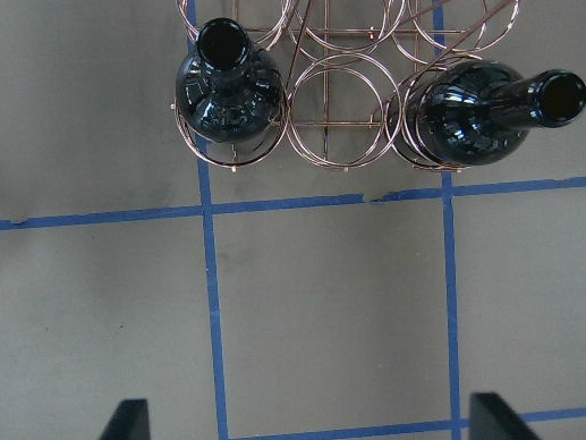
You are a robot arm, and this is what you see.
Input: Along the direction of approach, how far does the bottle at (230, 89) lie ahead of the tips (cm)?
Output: 15.1 cm.
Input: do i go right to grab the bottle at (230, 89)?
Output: No.
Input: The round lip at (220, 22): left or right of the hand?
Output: Left.
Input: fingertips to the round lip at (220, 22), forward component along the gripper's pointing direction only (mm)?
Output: 106 mm.
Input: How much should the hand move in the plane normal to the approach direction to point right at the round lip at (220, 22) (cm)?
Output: 3.5 cm left, 14.2 cm up.
